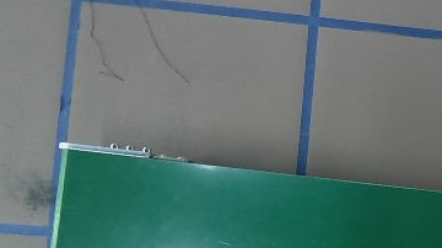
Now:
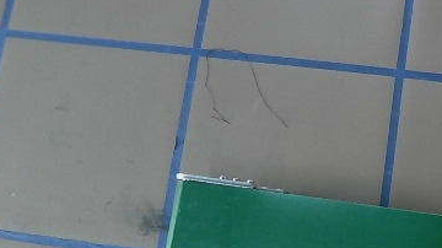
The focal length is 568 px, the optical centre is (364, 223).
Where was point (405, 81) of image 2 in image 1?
[320, 30]
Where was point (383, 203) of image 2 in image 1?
[300, 170]
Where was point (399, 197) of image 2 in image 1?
[317, 160]
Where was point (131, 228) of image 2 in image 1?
[17, 203]
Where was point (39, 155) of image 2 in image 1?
out of view
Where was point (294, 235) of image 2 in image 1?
[199, 209]
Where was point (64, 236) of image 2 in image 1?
out of view
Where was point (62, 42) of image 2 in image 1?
out of view
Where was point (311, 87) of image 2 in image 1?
[215, 38]
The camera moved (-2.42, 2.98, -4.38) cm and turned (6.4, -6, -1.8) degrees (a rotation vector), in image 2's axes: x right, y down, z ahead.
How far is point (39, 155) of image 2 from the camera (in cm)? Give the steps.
Match in image 1: out of view, so can't triangulate
Estimated depth ≈ 66.1 cm
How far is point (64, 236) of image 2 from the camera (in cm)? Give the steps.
Match in image 1: out of view, so can't triangulate
Estimated depth ≈ 64.7 cm
